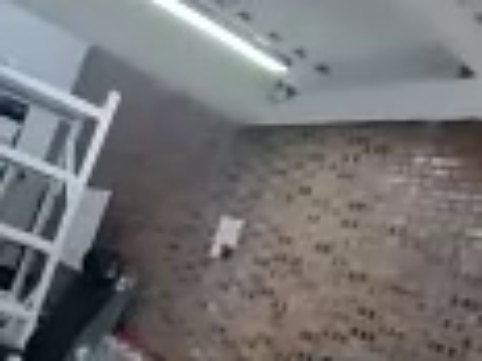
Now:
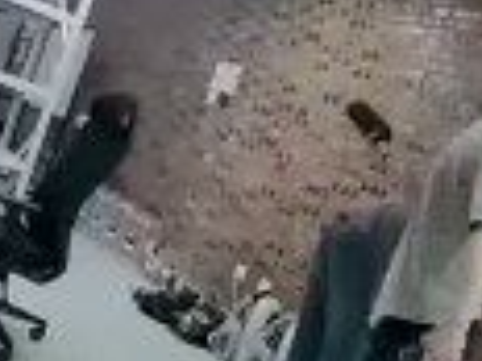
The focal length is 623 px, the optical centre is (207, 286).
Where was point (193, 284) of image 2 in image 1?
out of view
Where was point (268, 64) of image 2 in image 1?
[266, 217]
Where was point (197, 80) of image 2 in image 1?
[202, 235]
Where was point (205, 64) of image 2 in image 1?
[210, 219]
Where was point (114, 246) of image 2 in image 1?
out of view
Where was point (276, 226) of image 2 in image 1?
out of view
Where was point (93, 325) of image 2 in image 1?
out of view
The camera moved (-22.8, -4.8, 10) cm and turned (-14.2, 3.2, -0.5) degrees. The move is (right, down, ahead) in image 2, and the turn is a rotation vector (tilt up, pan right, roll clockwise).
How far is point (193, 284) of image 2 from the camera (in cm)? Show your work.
Match in image 1: out of view, so can't triangulate
Depth by eye ~ 422.2 cm
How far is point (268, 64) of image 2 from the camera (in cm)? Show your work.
Match in image 1: (266, 217)
Lens distortion: too large to triangulate
Depth by eye ~ 403.3 cm
